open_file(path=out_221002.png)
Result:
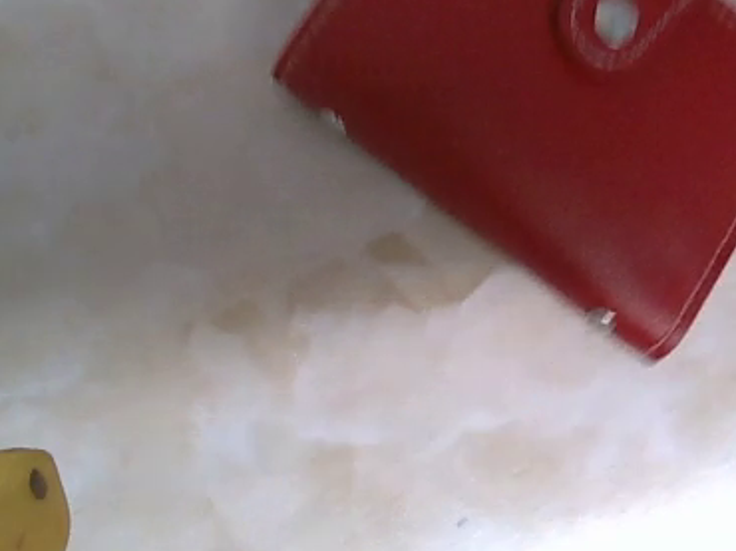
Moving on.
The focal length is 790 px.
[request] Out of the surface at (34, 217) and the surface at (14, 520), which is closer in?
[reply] the surface at (14, 520)
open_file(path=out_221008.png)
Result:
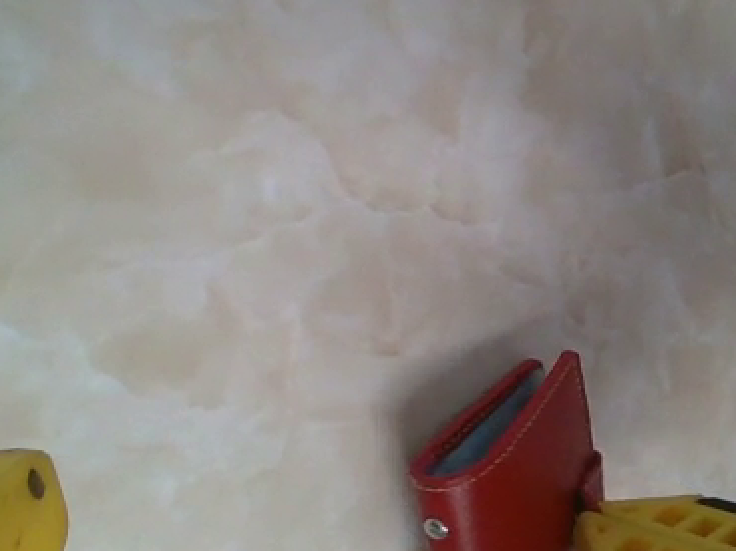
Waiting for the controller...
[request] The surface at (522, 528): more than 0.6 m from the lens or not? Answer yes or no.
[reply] no
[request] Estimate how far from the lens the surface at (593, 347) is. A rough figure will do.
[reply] roughly 0.29 m
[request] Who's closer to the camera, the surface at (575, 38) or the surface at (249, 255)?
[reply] the surface at (249, 255)
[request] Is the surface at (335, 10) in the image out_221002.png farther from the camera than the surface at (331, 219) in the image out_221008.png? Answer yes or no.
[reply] no
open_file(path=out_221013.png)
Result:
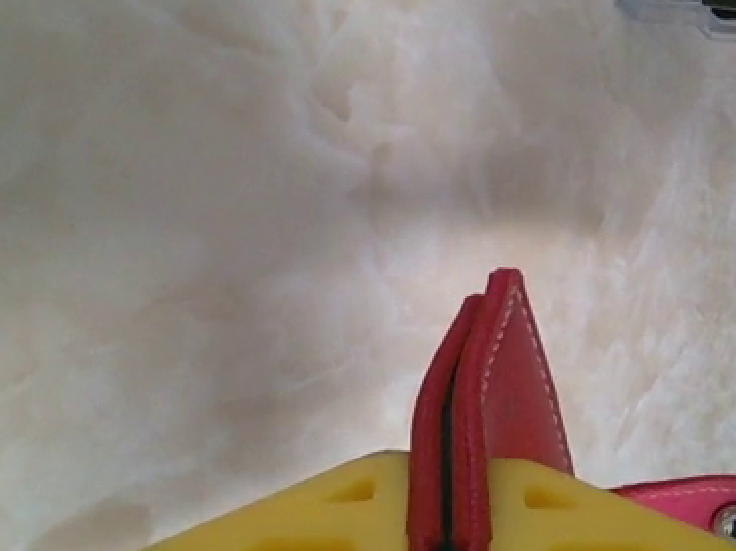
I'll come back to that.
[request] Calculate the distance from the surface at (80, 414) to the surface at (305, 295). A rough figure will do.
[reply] roughly 0.06 m
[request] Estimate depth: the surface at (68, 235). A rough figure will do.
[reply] roughly 0.14 m
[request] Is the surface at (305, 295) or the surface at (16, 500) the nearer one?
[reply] the surface at (16, 500)
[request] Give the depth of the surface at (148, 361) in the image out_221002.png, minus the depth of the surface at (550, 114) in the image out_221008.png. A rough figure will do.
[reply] -0.09 m
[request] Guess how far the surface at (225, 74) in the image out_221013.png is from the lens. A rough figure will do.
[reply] roughly 0.15 m
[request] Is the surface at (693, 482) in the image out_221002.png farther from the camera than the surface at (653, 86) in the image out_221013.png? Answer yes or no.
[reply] no
